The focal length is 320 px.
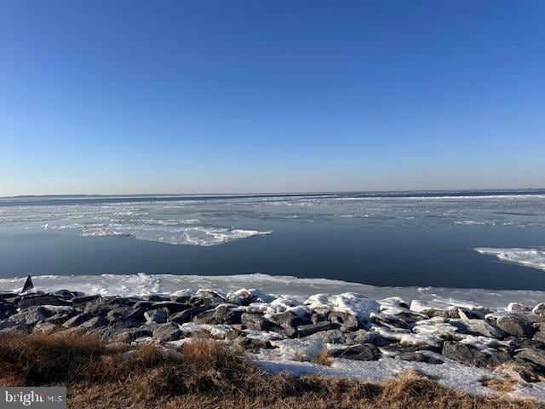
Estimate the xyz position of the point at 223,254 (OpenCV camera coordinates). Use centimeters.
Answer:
(-230, 234, 1504)

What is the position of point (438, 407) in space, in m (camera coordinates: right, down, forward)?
(1.73, 2.12, 3.34)

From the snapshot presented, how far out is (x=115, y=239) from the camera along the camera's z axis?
62.5 ft

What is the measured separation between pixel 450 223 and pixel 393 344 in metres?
19.9

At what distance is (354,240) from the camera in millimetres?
17141

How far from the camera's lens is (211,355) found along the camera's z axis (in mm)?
4039

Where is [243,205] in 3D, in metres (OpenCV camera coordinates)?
(-4.88, 0.21, 53.19)

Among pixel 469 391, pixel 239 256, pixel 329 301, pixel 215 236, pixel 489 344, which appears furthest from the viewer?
pixel 215 236

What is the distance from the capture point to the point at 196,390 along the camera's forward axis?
11.7 ft

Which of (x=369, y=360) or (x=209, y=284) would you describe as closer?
(x=369, y=360)

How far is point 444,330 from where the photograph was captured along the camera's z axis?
624 cm

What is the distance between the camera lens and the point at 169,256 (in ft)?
48.8

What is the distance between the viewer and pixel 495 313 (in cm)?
732

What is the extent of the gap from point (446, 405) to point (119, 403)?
11.3 ft

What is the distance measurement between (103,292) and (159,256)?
5.20 metres

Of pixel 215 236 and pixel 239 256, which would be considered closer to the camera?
pixel 239 256

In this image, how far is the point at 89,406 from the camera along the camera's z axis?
3264 millimetres

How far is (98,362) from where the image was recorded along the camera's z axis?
393 centimetres

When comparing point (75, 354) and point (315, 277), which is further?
point (315, 277)

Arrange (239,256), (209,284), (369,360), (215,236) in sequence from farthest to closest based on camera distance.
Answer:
1. (215,236)
2. (239,256)
3. (209,284)
4. (369,360)

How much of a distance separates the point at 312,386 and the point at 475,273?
988 centimetres

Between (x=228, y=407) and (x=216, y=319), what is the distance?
3777mm

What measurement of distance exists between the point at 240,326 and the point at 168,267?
23.7 feet
